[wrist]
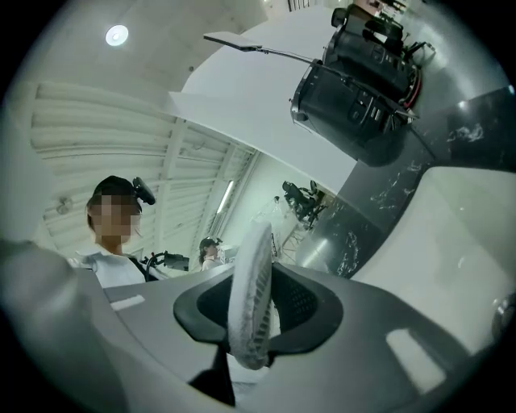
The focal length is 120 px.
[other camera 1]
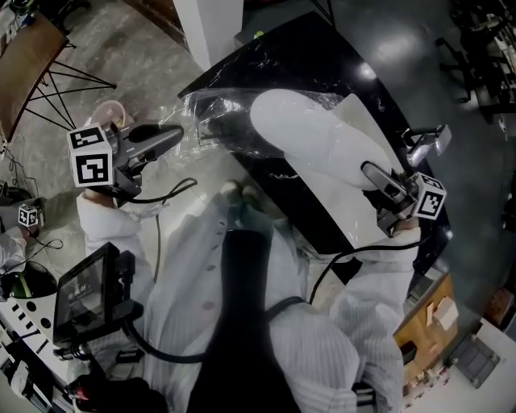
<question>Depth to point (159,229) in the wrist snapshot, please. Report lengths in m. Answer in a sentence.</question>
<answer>It's roughly 2.01 meters from the lens.</answer>
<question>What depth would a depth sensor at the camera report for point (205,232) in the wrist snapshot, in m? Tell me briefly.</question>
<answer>4.29 meters from the camera.</answer>
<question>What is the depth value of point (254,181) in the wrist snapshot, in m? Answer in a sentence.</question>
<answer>The camera is 4.47 meters from point (254,181) in the wrist snapshot.</answer>
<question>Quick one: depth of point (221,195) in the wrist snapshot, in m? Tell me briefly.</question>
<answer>Approximately 3.64 meters.</answer>
